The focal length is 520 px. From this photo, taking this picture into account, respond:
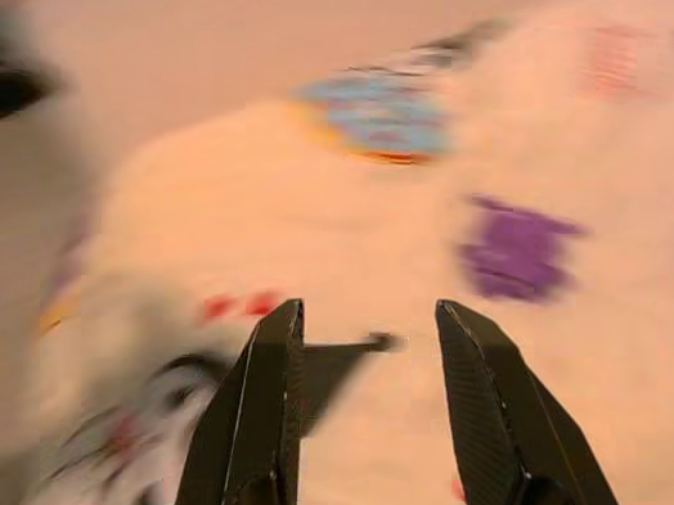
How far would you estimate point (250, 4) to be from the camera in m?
0.829

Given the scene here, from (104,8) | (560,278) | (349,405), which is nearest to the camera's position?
(349,405)

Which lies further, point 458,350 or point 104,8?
point 104,8

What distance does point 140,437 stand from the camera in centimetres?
33.2

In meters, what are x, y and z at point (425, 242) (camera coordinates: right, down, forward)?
(0.069, -0.008, 0.409)

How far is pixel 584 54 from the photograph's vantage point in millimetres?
581

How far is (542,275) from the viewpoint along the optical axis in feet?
1.261

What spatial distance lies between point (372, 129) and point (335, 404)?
0.898 ft

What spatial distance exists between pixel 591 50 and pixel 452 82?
18.7 cm

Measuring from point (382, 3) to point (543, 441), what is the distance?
2.813ft

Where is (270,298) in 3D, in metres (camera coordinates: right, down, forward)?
(-0.047, 0.033, 0.371)

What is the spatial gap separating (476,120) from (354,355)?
276 mm

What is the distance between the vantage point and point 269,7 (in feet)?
2.706

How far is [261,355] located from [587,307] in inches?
13.10

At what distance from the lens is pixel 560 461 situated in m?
0.071

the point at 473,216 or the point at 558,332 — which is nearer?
the point at 558,332

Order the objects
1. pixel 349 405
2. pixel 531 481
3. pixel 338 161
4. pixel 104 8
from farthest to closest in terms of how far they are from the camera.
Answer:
pixel 104 8
pixel 338 161
pixel 349 405
pixel 531 481

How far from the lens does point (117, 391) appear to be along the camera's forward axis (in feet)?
1.182

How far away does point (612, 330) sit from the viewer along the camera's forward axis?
350 mm

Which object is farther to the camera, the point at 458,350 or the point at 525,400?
the point at 458,350

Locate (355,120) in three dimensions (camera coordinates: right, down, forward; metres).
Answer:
(0.018, -0.126, 0.496)

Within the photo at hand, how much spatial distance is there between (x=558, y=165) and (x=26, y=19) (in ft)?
2.782

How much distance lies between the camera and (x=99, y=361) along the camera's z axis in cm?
38.1
